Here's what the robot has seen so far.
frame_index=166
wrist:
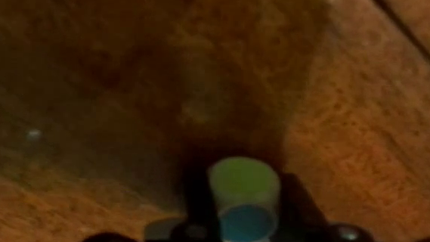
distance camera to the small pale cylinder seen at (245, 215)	6.3 inches
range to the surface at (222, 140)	6.6 inches
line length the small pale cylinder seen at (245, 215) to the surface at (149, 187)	1.3 inches
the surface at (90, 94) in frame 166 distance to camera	5.9 inches
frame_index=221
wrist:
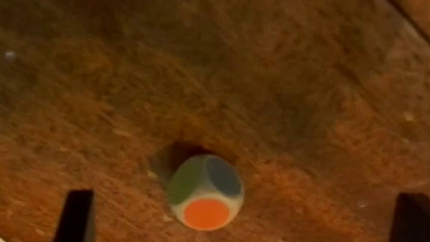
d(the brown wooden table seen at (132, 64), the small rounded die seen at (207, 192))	1.9 inches
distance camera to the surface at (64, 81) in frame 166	5.7 inches
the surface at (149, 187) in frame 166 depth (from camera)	6.8 inches
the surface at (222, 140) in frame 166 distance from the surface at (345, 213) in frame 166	2.2 inches
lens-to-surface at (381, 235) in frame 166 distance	8.1 inches
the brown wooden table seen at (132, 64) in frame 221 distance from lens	6.8 inches
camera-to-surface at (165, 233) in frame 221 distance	8.9 inches
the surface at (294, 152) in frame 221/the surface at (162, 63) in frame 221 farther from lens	the surface at (294, 152) in frame 221
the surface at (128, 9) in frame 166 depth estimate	5.4 inches
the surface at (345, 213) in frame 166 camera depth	7.7 inches
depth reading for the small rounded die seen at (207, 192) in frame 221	7.2 inches
